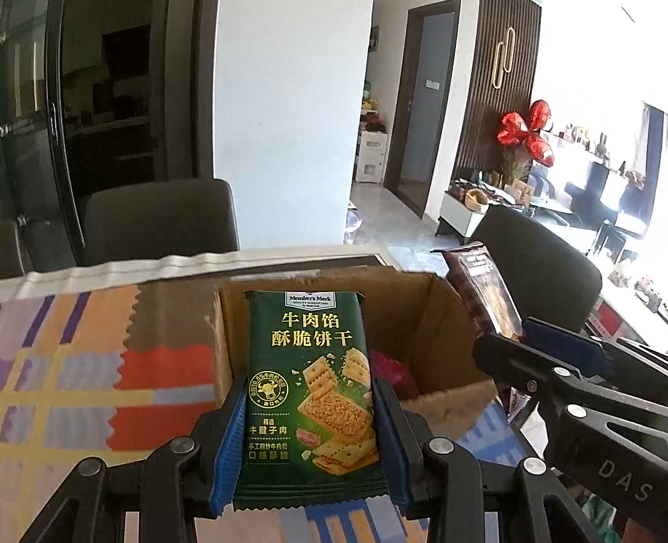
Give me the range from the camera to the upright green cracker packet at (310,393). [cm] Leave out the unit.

10.3

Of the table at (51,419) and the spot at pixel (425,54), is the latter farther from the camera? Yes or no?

yes

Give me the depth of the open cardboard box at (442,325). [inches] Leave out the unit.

13.3

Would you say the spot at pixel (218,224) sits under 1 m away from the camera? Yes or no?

yes

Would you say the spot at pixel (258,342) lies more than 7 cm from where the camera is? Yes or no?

yes

